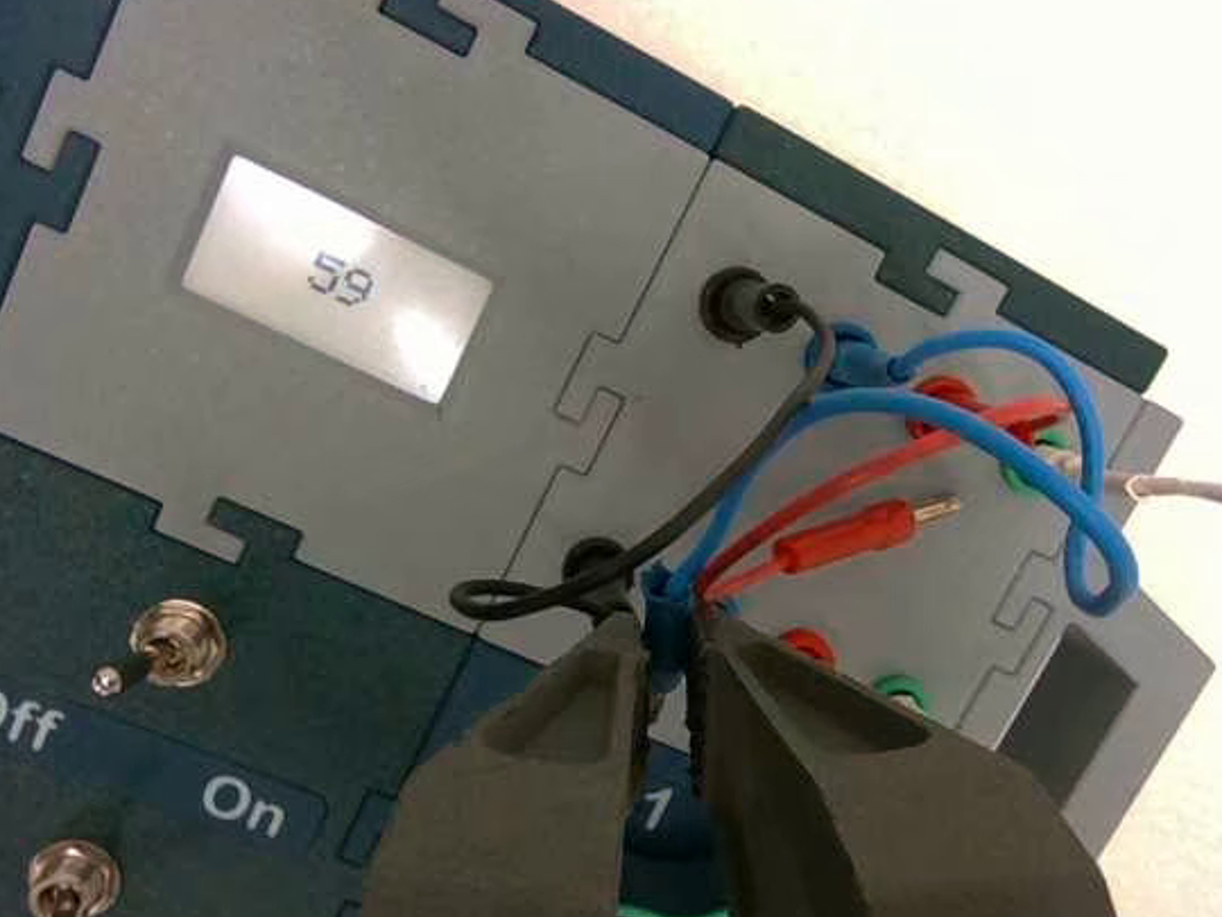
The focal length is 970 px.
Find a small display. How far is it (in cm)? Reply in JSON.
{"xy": [299, 261], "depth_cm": 17.1}
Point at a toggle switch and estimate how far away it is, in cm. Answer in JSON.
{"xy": [179, 644], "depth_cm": 17.5}
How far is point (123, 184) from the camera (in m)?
0.164
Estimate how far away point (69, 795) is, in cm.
18.5
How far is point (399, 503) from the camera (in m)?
0.181
